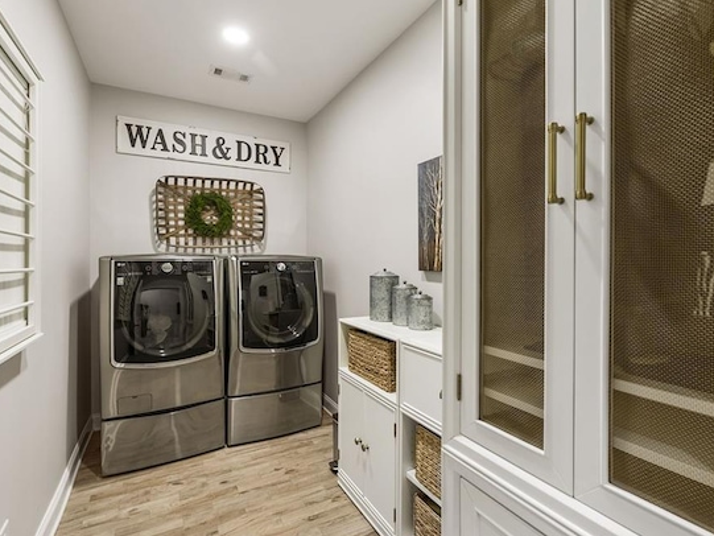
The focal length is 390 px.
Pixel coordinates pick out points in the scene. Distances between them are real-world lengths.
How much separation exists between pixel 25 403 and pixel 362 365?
4.92 feet

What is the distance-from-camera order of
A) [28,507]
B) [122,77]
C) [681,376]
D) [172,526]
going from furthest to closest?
[122,77]
[172,526]
[28,507]
[681,376]

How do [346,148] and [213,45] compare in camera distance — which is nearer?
[213,45]

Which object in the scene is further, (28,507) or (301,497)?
(301,497)

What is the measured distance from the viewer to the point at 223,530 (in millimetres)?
1959

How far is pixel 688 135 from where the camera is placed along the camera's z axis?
0.64 metres

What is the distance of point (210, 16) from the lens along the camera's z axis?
7.26 ft

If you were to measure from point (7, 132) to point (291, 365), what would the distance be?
2.18 metres

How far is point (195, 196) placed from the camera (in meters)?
3.34

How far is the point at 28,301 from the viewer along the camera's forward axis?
5.14 ft

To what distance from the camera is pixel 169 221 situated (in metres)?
3.31

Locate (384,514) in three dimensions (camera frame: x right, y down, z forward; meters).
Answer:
(0.13, 1.20, 1.90)

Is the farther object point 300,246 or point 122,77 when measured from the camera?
point 300,246

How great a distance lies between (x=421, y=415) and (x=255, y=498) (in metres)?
1.24

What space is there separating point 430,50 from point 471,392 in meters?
1.92

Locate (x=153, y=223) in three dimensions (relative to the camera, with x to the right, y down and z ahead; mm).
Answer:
(-1736, -377, 3285)

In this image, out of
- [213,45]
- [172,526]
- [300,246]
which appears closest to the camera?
[172,526]

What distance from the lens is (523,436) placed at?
881 millimetres

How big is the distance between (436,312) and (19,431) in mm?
1918

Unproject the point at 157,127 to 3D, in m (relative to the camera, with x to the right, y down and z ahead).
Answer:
(-1.70, -1.19, 3.27)

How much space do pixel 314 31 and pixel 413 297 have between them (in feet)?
5.68

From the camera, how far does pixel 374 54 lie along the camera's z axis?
2.65 meters

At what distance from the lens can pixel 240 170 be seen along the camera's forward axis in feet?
11.8
